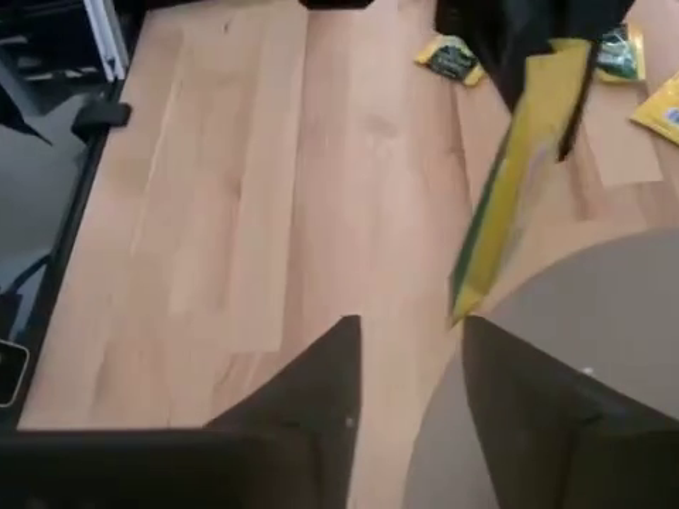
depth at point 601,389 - 68 millimetres
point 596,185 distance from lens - 315 millimetres
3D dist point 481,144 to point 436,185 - 51 millimetres
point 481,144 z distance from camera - 354 millimetres
